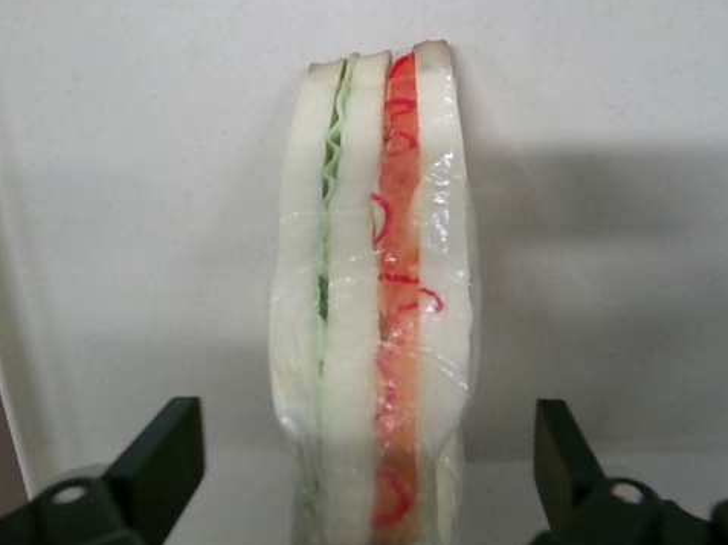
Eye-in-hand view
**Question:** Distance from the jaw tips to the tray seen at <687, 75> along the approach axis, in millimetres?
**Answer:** Roughly 37 mm.

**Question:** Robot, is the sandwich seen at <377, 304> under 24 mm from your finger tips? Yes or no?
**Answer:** No

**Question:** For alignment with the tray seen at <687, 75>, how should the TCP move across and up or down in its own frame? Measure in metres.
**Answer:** Go 0.097 m right and 0.093 m up.

